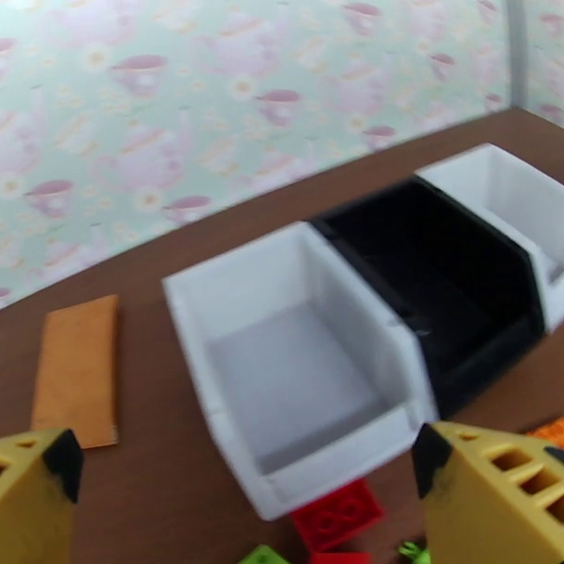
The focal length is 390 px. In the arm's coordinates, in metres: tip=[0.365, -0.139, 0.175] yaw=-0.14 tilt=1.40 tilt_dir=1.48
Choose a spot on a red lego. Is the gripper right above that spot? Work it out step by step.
Red lego: at (336, 518)
Spot straight below the gripper: (311, 546)
Offset right in the picture ≈ 0.016 m
Offset up in the picture ≈ 0.017 m
Picture right, in the arm's axes = (cos(yaw), sin(yaw)) = (cos(-0.14), sin(-0.14)) = (0.990, -0.140)
Picture up, in the arm's axes = (-sin(yaw), cos(yaw)) = (0.140, 0.990)
Move = offset right × picture right + offset up × picture up = 0.016 × (0.990, -0.140) + 0.017 × (0.140, 0.990) = (0.018, 0.015) m
New position = tip + move = (0.365, -0.139) + (0.018, 0.015) = (0.383, -0.124) m
Length of the move = √(0.018² + 0.015²) = 0.023 m
Lined up (within 0.02 m)? 0.023 ≥ 0.02, so no
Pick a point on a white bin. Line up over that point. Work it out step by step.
White bin: at (310, 375)
Spot straight below the gripper: (311, 546)
Offset right in the picture ≈ 0.011 m
Offset up in the picture ≈ 0.138 m
Picture right, in the arm's axes = (cos(yaw), sin(yaw)) = (cos(-0.14), sin(-0.14)) = (0.990, -0.140)
Picture up, in the arm's axes = (-sin(yaw), cos(yaw)) = (0.140, 0.990)
Move = offset right × picture right + offset up × picture up = 0.011 × (0.990, -0.140) + 0.138 × (0.140, 0.990) = (0.030, 0.135) m
New position = tip + move = (0.365, -0.139) + (0.030, 0.135) = (0.395, -0.004) m
Length of the move = √(0.030² + 0.135²) = 0.138 m
Lined up before the move (within 0.02 m)? 0.138 ≥ 0.02, so no
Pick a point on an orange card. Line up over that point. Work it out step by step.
Orange card: at (72, 396)
Spot straight below the gripper: (311, 546)
Offset right in the picture ≈ -0.193 m
Offset up in the picture ≈ 0.133 m
Picture right, in the arm's axes = (cos(yaw), sin(yaw)) = (cos(-0.14), sin(-0.14)) = (0.990, -0.140)
Picture up, in the arm's axes = (-sin(yaw), cos(yaw)) = (0.140, 0.990)
Move = offset right × picture right + offset up × picture up = -0.193 × (0.990, -0.140) + 0.133 × (0.140, 0.990) = (-0.172, 0.159) m
New position = tip + move = (0.365, -0.139) + (-0.172, 0.159) = (0.193, 0.020) m
Length of the move = √((-0.172)² + 0.159²) = 0.234 m
Lined up before the move (within 0.02 m)? 0.234 ≥ 0.02, so no
